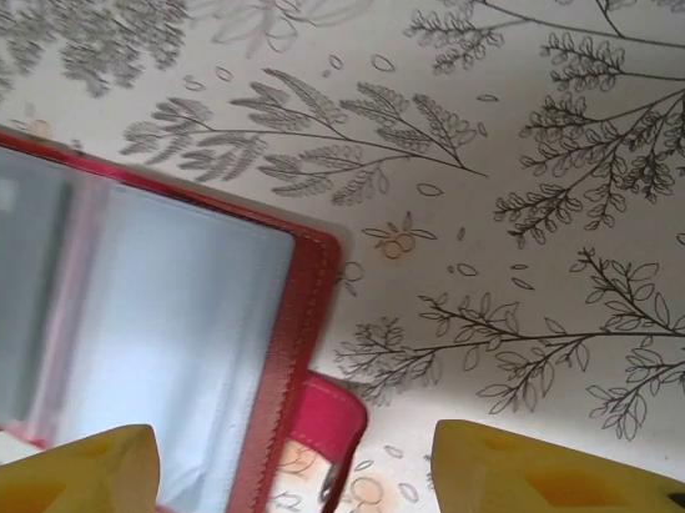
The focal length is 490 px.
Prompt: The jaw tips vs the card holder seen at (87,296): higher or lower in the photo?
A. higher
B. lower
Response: B. lower

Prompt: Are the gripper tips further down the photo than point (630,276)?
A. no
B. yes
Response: B. yes

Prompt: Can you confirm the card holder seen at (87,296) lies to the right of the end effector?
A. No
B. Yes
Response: A. No

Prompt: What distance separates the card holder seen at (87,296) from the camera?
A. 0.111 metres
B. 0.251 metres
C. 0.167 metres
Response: C. 0.167 metres

